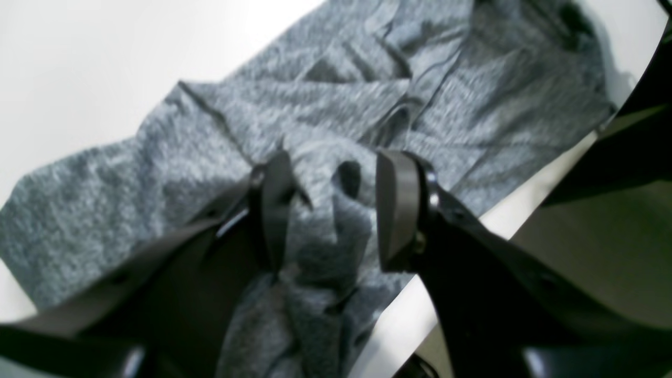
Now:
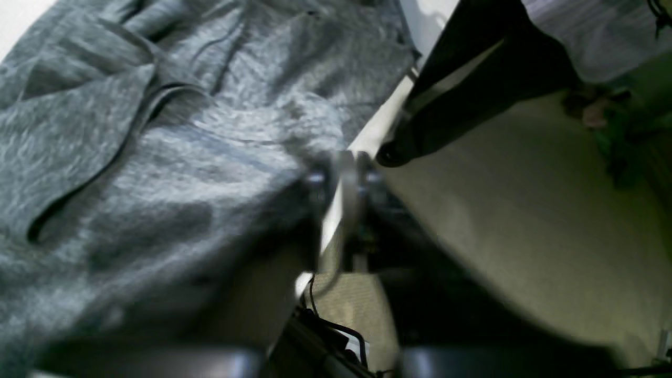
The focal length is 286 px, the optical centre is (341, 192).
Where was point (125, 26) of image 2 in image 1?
[387, 43]
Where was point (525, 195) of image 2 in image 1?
[635, 282]
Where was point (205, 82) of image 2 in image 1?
[424, 96]
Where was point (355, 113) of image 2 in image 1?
[540, 154]
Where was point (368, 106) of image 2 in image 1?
[553, 150]
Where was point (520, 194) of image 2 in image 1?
[629, 279]
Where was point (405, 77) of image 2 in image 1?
[593, 130]
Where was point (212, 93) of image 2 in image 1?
[426, 107]
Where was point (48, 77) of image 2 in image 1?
[328, 70]
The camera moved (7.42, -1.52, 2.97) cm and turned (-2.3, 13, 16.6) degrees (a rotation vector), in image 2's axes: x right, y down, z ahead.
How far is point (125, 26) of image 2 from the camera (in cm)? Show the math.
Match in image 1: (387, 43)
Lens distortion: small
Without the rotation = (387, 43) rotated by (2.3, -13, -16.6) degrees = (275, 29)
Disparity in x = 275 - 125 = 150 px
Pixels from centre = 275 - 341 = -66 px
Depth = (focal length * move right - pixels from centre * move ahead) / disparity = (286 * 7.42 - (-66) * 2.97) / 150 = (2122.12 - (-196.02)) / 150 = 2318.14 / 150 = 15.5 cm
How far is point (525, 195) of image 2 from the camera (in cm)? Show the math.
Match in image 1: (635, 282)
Lens distortion: small
Without the rotation = (635, 282) rotated by (2.3, -13, -16.6) degrees = (533, 192)
Disparity in x = 533 - 525 = 8 px, too small to triangulate
Estimated depth: about 126.4 cm
